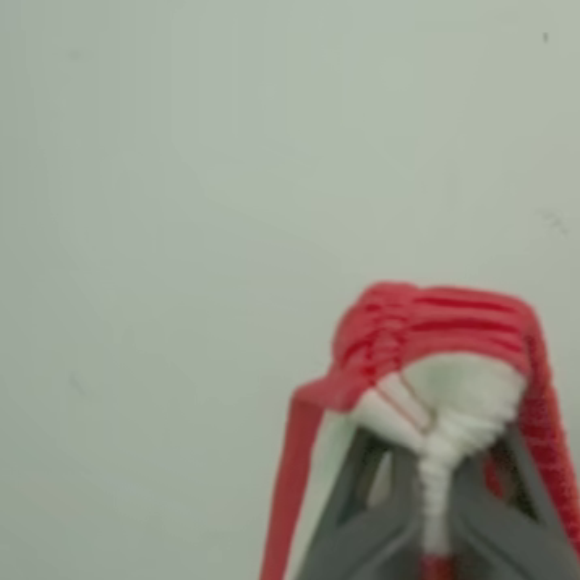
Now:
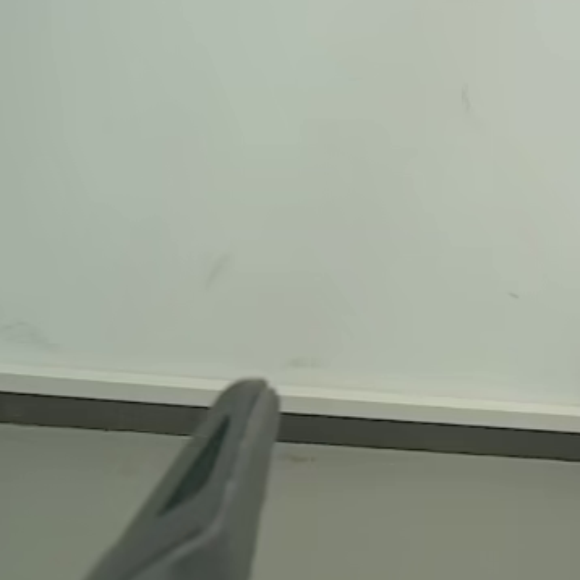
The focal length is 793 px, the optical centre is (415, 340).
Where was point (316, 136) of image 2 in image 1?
out of view
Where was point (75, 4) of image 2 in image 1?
out of view
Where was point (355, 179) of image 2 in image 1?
out of view
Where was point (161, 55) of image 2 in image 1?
out of view
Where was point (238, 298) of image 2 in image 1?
out of view
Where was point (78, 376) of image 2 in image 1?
out of view
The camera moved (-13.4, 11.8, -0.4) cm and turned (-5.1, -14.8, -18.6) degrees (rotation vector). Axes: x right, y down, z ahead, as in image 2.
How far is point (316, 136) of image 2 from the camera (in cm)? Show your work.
Match in image 1: out of view, so can't triangulate
Depth ~ 66.4 cm
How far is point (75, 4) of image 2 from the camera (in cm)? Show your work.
Match in image 1: out of view, so can't triangulate
Depth ~ 59.5 cm
